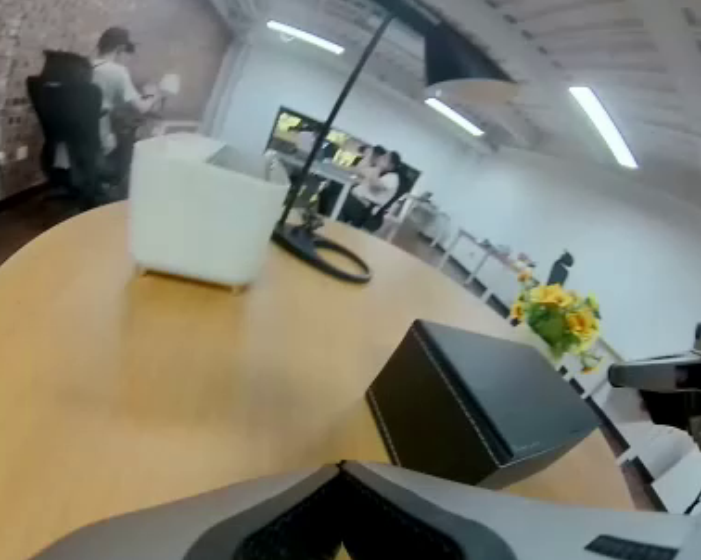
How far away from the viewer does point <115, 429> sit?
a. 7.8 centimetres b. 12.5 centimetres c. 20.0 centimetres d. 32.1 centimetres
b.
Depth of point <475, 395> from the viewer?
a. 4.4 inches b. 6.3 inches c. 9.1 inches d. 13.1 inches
b.
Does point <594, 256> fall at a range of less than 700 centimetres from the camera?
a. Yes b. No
a.
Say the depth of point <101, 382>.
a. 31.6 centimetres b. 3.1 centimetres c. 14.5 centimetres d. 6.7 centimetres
c.
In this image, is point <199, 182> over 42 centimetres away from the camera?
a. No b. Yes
a.
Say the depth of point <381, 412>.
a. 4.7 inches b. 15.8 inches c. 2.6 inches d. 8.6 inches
d.
